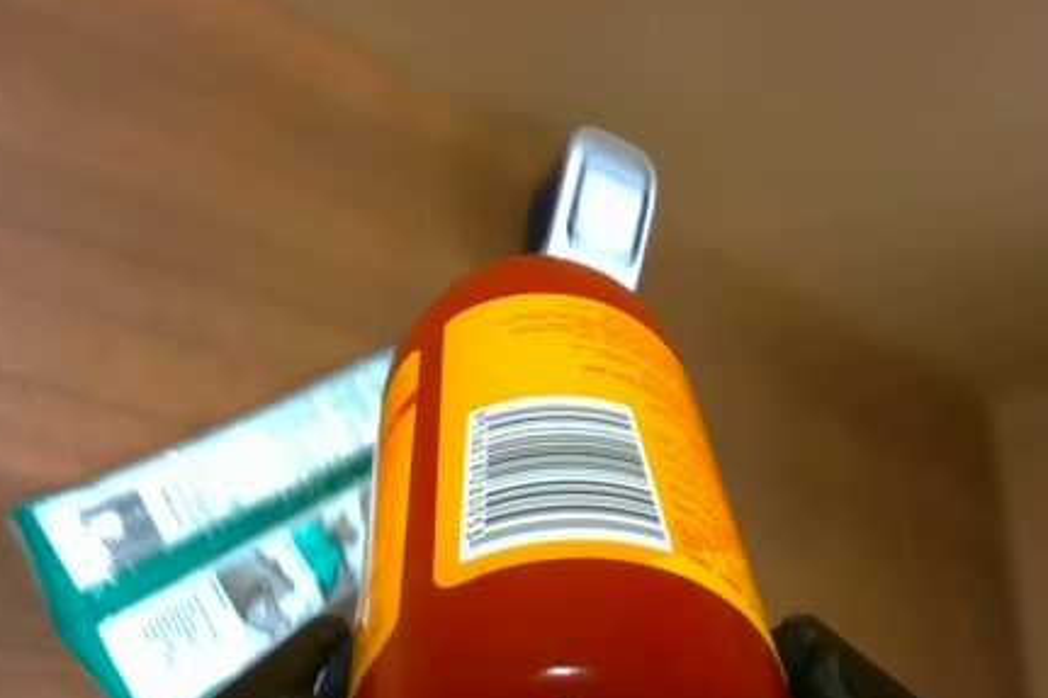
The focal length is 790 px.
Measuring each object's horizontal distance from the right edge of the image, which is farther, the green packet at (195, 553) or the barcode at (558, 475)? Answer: The green packet.
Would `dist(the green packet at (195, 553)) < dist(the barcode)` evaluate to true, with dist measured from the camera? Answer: No.
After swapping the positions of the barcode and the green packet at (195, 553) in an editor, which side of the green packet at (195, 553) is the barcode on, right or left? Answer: Left.
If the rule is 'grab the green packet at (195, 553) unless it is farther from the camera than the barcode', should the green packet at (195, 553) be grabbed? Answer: No.
